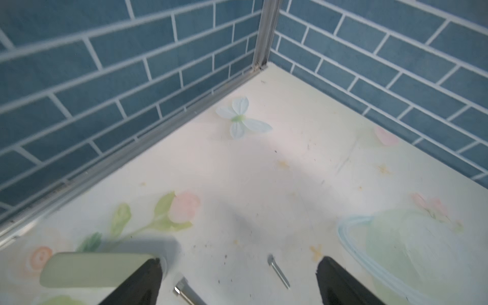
the pale green block at [98, 269] separation from fingertips: 18.3 centimetres
